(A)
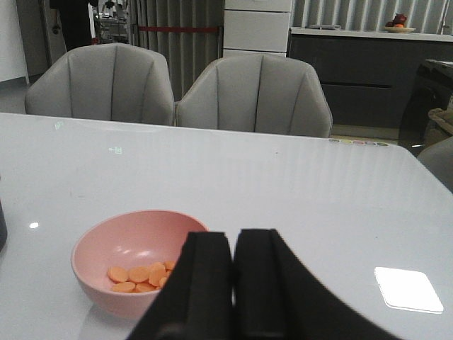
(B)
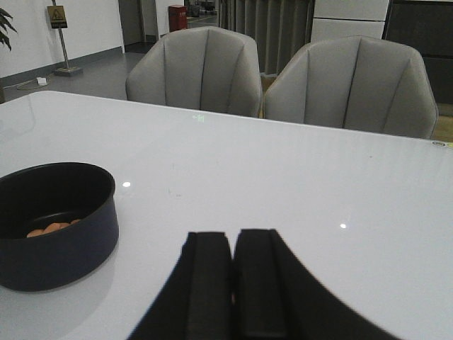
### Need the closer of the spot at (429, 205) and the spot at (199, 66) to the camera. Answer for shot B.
The spot at (429, 205)

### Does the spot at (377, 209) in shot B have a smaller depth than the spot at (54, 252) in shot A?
Nope

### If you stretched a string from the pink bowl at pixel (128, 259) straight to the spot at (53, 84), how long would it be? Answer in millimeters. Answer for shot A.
About 930 mm

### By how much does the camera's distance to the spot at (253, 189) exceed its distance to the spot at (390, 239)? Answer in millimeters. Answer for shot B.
About 111 mm

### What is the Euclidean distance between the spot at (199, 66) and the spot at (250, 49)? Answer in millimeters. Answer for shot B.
About 193 mm

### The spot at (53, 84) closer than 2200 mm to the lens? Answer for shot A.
Yep

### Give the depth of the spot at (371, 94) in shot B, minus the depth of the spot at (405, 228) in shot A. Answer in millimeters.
526 mm

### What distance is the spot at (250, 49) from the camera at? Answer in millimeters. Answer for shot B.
About 1128 mm

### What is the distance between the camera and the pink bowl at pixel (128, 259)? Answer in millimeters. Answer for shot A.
About 395 mm

